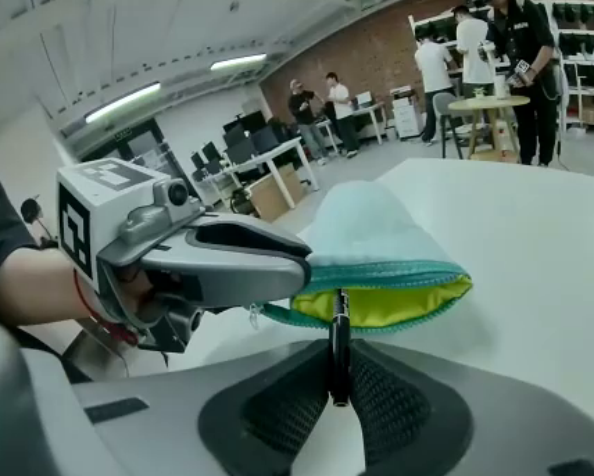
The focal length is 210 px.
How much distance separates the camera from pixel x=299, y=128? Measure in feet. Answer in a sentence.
I'd estimate 12.6 feet.
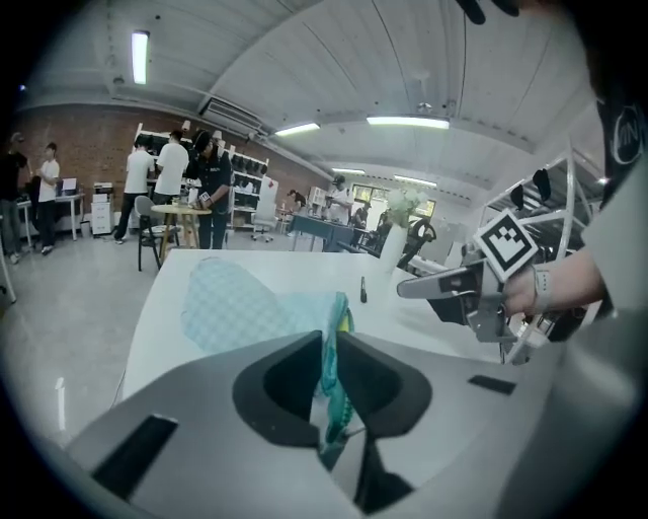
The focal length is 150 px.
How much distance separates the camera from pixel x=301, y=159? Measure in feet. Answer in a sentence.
I'd estimate 14.6 feet.
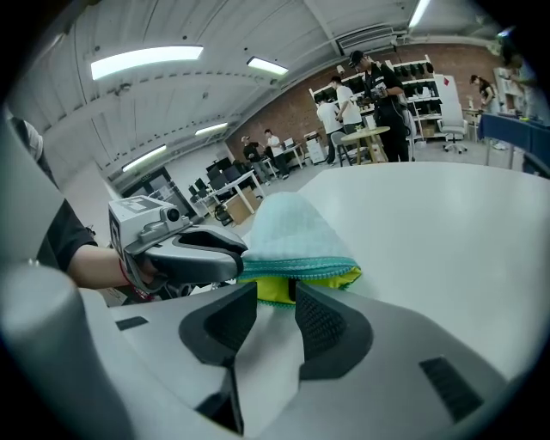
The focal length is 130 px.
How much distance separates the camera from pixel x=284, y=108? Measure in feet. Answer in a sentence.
I'd estimate 11.5 feet.
